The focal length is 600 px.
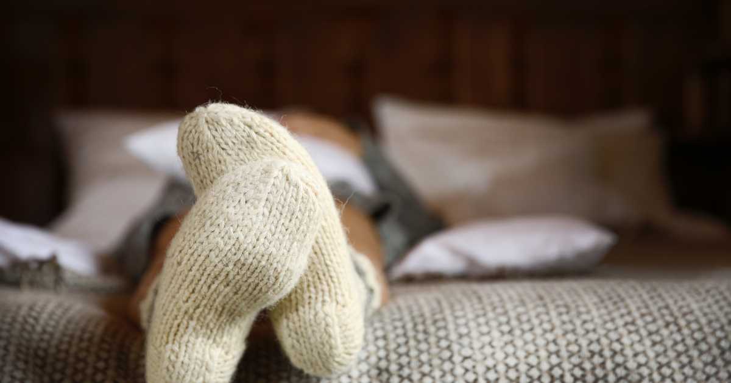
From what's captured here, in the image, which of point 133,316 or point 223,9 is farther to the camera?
point 223,9

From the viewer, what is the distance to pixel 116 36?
5.61 feet

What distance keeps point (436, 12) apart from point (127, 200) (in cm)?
103

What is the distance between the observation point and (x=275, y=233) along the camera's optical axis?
0.44 m

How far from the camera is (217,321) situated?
0.47 m

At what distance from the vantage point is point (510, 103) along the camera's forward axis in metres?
1.78

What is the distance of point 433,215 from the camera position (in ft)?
4.03

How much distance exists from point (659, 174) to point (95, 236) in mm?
1295

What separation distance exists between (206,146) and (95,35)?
143cm

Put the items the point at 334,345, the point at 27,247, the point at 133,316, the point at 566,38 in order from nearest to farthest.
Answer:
the point at 334,345
the point at 133,316
the point at 27,247
the point at 566,38

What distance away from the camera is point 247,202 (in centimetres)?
44

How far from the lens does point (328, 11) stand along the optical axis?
1.75 metres

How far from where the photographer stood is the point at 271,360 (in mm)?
539

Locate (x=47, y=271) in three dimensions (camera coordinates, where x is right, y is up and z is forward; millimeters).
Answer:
(-389, -98, 735)

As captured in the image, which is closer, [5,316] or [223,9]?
[5,316]

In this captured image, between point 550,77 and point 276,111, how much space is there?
0.82m

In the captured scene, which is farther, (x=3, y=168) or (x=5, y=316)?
(x=3, y=168)

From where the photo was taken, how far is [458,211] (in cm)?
130

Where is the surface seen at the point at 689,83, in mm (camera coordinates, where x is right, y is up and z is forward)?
(902, 299, 1667)

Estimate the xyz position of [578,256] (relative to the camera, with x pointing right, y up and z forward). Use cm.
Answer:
(29, -9, 83)

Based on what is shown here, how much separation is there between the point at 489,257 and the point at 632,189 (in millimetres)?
783

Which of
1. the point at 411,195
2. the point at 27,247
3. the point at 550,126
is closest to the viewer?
the point at 27,247

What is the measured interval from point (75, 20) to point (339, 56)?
2.48 feet
